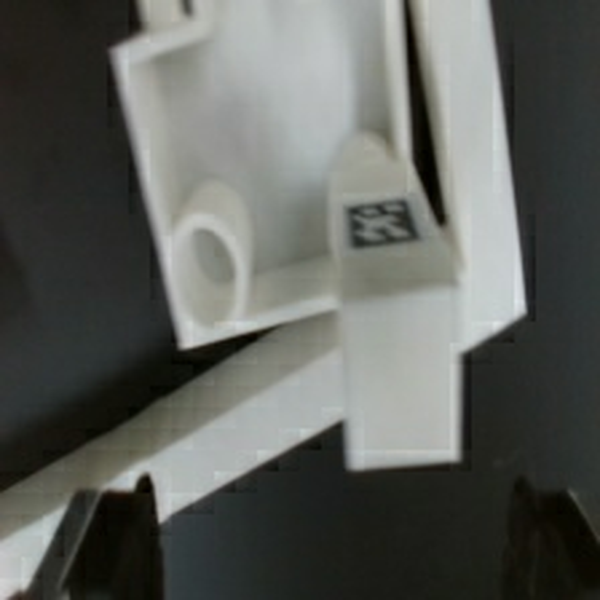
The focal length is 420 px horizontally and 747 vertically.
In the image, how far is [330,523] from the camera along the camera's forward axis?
0.237 meters

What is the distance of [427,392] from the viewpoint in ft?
0.359

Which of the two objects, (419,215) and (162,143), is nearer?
(419,215)

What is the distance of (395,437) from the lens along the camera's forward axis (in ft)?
0.373

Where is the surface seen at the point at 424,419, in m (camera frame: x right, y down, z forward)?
(0.032, 0.018, 0.112)

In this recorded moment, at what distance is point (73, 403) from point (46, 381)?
0.55 inches

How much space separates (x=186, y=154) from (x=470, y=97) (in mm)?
115

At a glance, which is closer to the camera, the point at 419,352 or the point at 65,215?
the point at 419,352

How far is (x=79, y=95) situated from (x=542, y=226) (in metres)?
0.204

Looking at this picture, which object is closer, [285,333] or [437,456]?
[437,456]

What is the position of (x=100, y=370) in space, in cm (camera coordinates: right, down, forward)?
(-10.3, 2.2, 21.4)

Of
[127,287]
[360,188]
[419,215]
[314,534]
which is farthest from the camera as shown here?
[314,534]

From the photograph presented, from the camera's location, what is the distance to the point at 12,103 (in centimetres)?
18.0

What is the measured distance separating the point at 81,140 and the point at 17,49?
3.1cm

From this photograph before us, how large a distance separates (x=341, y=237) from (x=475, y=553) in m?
0.166

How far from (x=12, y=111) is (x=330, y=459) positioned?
0.174 meters

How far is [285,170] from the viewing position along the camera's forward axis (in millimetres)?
185

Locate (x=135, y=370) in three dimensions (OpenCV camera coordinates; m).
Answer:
(-0.085, 0.021, 0.214)

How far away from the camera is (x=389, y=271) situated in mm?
111

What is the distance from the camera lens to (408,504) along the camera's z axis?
0.232 m

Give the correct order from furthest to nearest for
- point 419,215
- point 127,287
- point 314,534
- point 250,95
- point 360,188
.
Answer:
point 314,534, point 127,287, point 250,95, point 360,188, point 419,215

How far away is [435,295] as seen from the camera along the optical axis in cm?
10.3

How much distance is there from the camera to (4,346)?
0.212m
